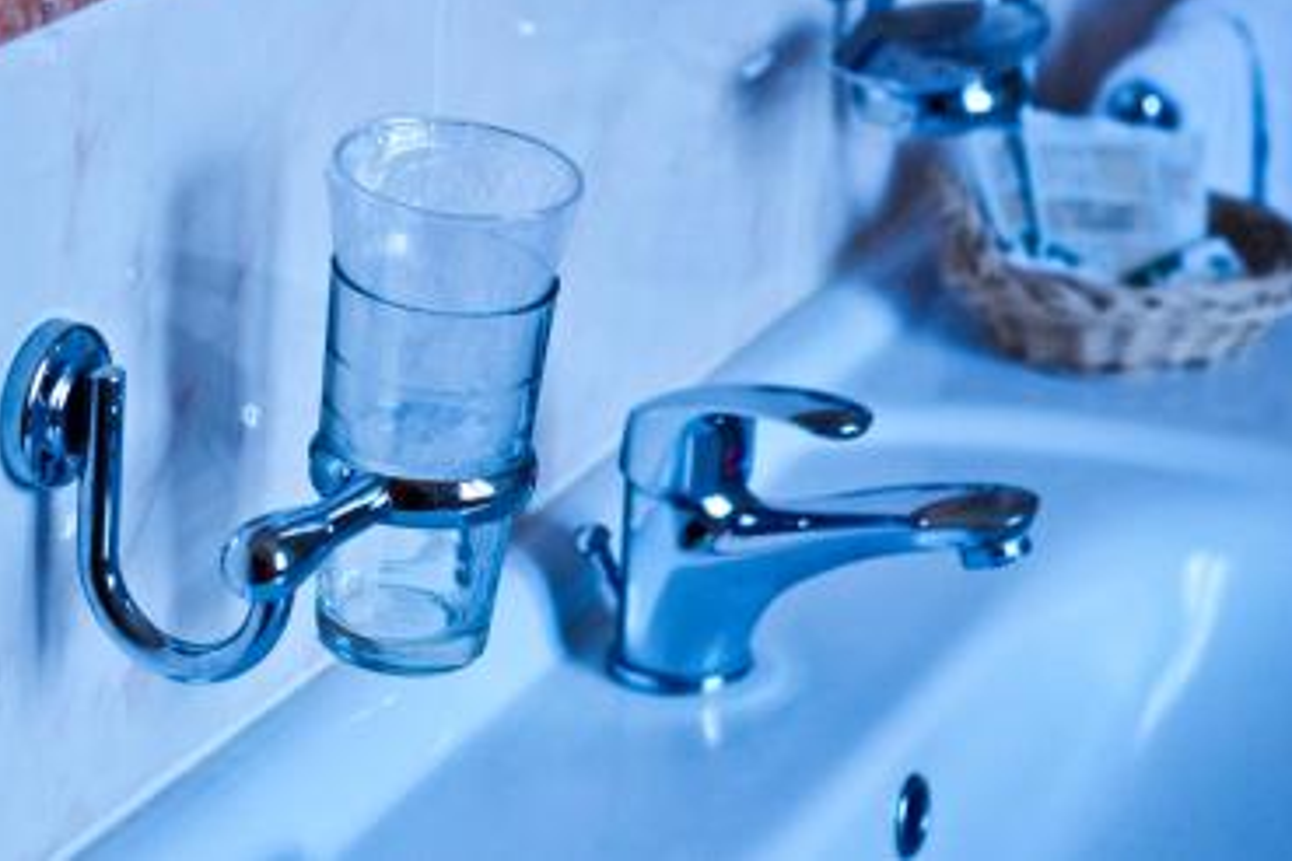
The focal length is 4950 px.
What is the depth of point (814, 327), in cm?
156.7
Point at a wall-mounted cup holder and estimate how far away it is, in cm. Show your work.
Location: (376, 414)
Opposite edges: (131, 652), (579, 176)
Span in the image = sqrt((579 - 131)**2 + (652 - 176)**2) = 654 px
Physical span ~ 16.2 cm
Depth = focal length * physical span / span in the image = 4950 * 16.2 / 654 = 122.6 cm
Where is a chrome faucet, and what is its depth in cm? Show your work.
Location: (751, 540)
Opposite edges: (596, 561), (1034, 495)
Span in the image = sqrt((1034 - 596)**2 + (561 - 495)**2) = 443 px
Physical span ~ 12.1 cm
Depth = focal length * physical span / span in the image = 4950 * 12.1 / 443 = 135.2 cm
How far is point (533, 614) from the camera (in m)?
1.38
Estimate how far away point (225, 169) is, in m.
1.24
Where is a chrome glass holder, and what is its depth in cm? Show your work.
Location: (253, 558)
Opposite edges: (1, 446), (519, 509)
Span in the image = sqrt((519 - 1)**2 + (509 - 446)**2) = 522 px
Physical span ~ 12.5 cm
Depth = focal length * physical span / span in the image = 4950 * 12.5 / 522 = 118.5 cm
